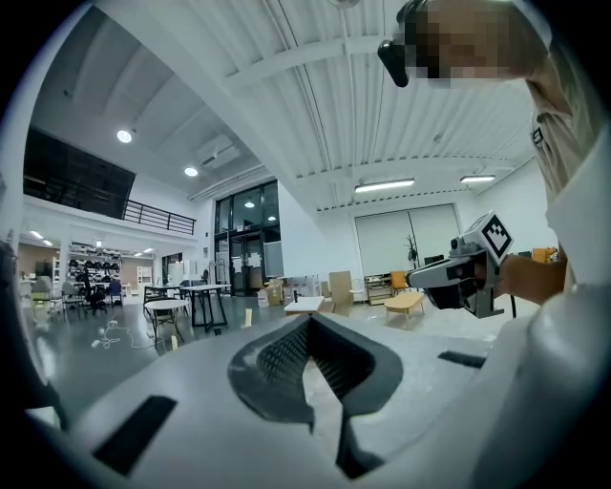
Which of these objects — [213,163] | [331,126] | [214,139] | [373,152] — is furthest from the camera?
[213,163]

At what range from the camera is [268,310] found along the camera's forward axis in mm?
3293

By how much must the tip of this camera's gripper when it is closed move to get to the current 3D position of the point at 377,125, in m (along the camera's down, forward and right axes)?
(-1.589, 1.353, 0.907)

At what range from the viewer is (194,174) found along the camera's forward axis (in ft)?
15.104

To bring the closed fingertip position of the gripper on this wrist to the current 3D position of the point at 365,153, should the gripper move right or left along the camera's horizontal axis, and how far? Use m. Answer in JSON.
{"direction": "right", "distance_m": 0.933}

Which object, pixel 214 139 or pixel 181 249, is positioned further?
pixel 181 249

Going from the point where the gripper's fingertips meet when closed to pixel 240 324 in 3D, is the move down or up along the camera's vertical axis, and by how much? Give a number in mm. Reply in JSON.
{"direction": "down", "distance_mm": 1490}

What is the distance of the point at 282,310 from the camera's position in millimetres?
3243

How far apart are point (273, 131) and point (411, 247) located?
13.848ft

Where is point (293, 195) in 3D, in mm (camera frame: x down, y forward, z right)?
(-958, 2798, -277)

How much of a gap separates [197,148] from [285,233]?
16.896ft

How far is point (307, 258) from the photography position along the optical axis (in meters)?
4.493

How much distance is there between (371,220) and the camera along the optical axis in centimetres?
425.3

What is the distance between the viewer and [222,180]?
5322 mm

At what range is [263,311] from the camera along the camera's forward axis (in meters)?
3.249

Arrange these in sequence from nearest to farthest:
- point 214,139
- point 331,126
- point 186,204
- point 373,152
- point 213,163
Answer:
point 331,126 → point 373,152 → point 214,139 → point 213,163 → point 186,204

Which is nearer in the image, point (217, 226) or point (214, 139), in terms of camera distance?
point (214, 139)

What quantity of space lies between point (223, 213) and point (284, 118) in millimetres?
6167

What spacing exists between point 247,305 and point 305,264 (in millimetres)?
2140

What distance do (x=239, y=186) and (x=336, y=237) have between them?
4.543m

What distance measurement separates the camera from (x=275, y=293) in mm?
3862

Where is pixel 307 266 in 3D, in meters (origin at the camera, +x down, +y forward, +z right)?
(0.749, 4.460, 0.016)

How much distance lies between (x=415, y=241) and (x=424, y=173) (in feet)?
6.798

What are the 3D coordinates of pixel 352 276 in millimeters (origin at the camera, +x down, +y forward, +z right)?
(995, 4114, 1345)

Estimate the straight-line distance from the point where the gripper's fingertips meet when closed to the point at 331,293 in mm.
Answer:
4304

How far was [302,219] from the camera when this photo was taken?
15.374ft

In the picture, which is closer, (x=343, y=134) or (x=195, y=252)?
(x=343, y=134)
